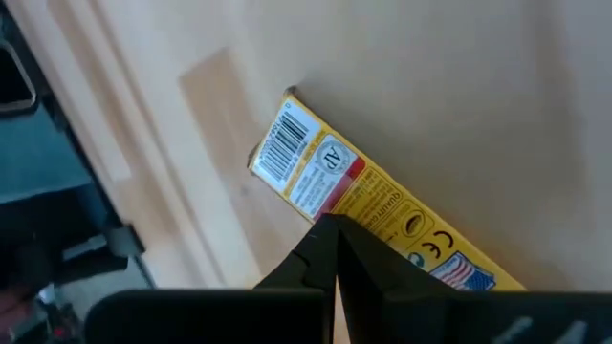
[request] Camera distance of the point at (537, 82) (centimeters)?
[reply] 6.4 centimetres
[request] I'm wondering how far the point at (537, 82) is from the point at (165, 77). [centimeters]
[reply] 12.4 centimetres
[request] How far does the camera sit from the point at (493, 270) (centimeters)?
[reply] 8.3 centimetres
[request] From the camera, how far is the point at (225, 235) (centimeters)?
[reply] 14.4 centimetres
[request] Which one is closer to the lens, the point at (359, 248) or the point at (118, 252), in this image?
[reply] the point at (359, 248)
[request] Give me the range from the camera to the point at (165, 77). [centimeters]
[reply] 12.6 centimetres
